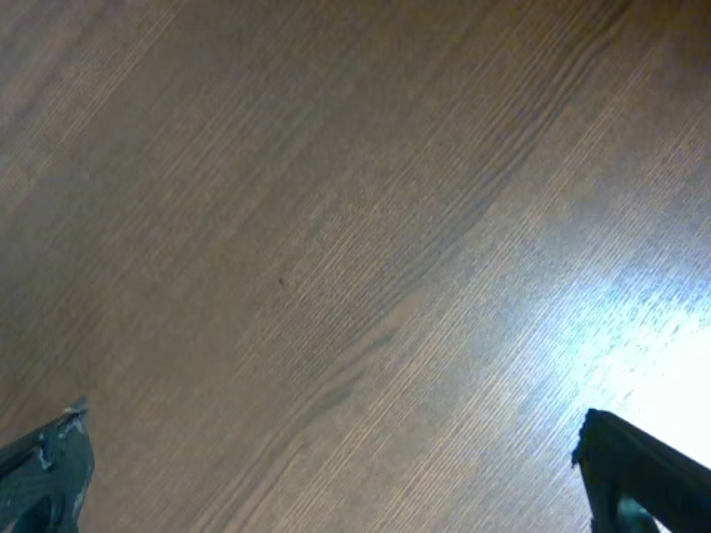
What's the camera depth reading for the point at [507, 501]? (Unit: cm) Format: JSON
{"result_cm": 33.0}

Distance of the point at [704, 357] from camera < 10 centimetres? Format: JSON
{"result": false}

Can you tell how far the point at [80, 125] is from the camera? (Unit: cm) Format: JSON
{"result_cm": 34.8}

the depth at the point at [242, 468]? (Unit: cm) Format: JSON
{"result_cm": 32.7}

